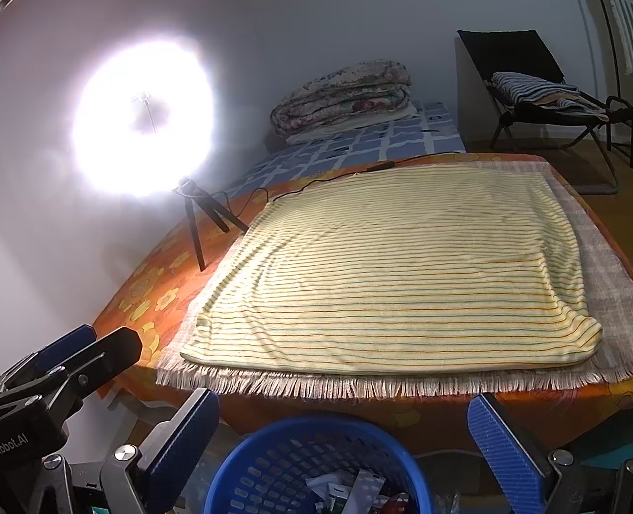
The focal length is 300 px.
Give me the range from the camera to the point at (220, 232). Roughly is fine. 75 centimeters
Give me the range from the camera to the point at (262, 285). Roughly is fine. 45 centimeters
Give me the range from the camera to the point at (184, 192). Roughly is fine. 58 centimeters
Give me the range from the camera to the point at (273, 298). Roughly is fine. 41 centimeters
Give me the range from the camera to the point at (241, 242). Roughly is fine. 62 centimeters
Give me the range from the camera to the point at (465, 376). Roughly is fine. 23 centimeters
